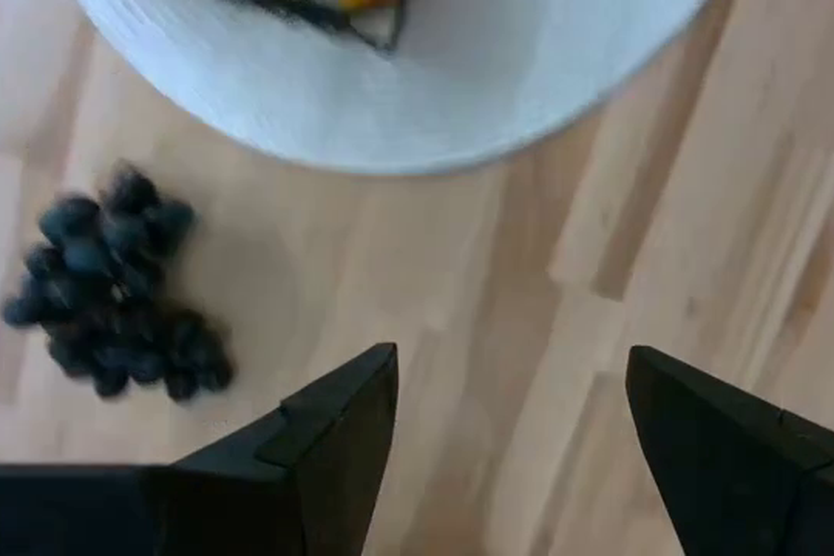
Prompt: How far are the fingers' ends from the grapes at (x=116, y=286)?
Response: 21.5 cm

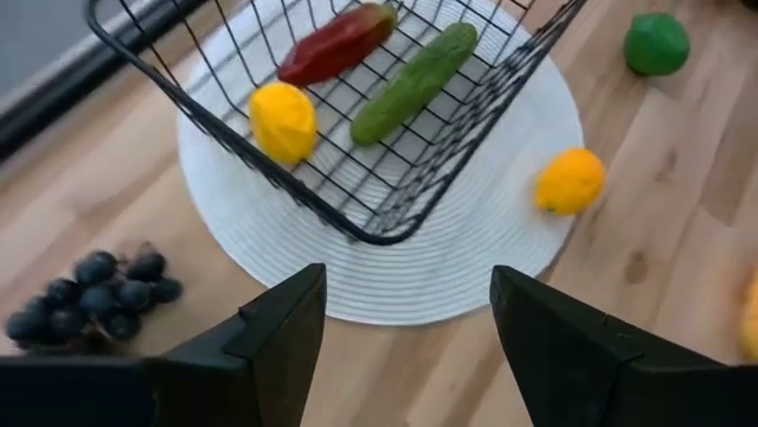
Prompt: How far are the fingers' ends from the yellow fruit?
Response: 22.1 cm

